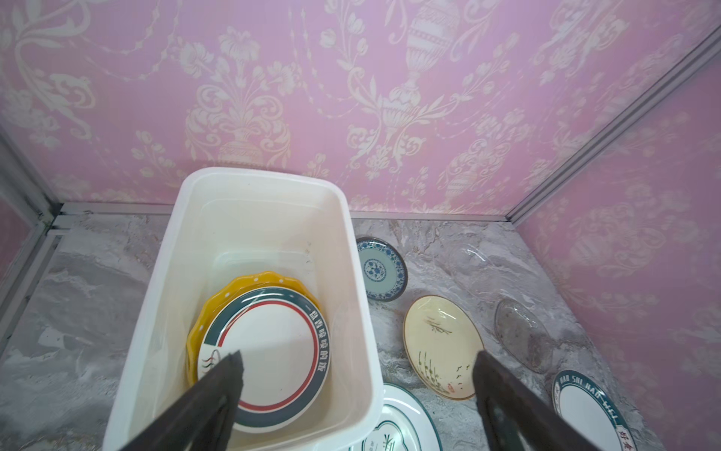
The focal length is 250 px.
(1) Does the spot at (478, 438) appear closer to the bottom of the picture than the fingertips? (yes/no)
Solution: yes
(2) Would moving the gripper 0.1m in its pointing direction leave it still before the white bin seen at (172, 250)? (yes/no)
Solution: yes
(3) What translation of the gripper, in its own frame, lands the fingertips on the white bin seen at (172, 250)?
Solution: left by 0.209m, down by 0.068m and forward by 0.179m
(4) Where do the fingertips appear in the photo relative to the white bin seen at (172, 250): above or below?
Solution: below
